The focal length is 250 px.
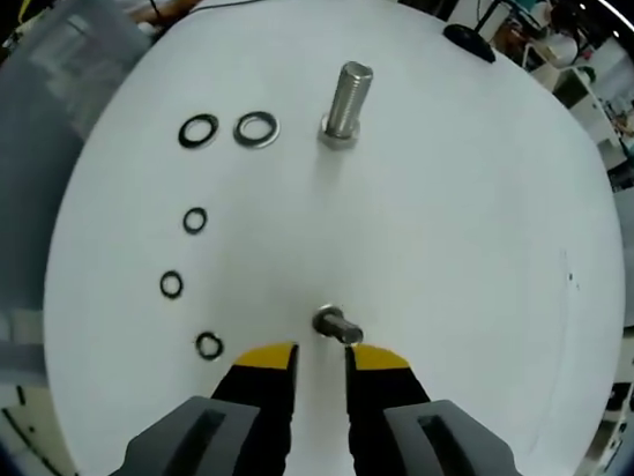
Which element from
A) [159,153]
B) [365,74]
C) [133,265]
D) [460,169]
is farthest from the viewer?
[460,169]

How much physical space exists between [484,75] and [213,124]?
1.250ft

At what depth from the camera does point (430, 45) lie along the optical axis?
0.24 m

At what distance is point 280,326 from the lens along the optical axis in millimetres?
140

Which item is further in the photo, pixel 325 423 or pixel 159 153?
pixel 159 153

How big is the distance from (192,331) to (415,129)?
23.1cm

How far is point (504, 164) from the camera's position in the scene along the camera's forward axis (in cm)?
19.9

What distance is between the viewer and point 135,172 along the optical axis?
150mm

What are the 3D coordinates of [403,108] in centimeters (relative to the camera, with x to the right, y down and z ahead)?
(8.0, -11.9, 19.3)

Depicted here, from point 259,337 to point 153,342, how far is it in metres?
0.07

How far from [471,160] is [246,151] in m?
0.20

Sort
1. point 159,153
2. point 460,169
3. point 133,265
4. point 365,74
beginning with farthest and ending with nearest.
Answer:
point 460,169
point 159,153
point 133,265
point 365,74

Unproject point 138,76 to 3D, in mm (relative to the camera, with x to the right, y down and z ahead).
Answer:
(-202, -183, 175)

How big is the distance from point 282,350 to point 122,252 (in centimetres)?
13.8

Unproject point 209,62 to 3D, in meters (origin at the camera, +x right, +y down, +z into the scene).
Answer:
(-0.109, -0.178, 0.185)

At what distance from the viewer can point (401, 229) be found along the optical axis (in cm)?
16.4

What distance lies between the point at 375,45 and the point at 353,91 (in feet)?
0.59

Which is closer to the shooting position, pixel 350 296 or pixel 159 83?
pixel 350 296

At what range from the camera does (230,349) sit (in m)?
0.13

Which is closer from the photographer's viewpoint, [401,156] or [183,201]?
[183,201]

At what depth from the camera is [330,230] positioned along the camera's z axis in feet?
0.52

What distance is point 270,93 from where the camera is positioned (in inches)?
7.08

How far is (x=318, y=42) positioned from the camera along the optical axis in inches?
8.16
